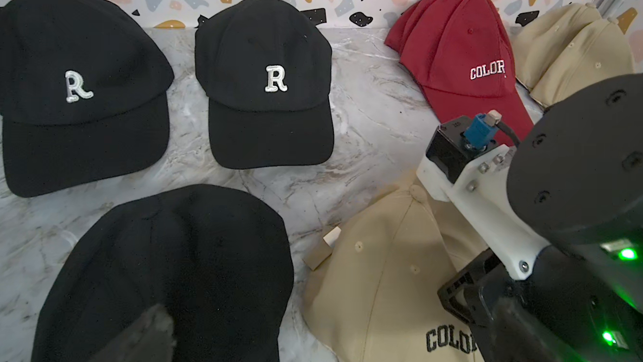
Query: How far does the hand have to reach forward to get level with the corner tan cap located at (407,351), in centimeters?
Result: 8.3 centimeters
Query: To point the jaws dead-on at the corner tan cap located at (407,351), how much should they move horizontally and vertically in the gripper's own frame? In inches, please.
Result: Right 2.3 inches; down 6.0 inches
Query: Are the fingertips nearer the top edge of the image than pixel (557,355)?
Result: Yes
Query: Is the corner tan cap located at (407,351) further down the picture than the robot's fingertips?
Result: Yes
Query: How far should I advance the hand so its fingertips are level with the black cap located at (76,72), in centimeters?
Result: 28.1 centimeters
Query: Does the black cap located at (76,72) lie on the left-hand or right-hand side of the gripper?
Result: Left
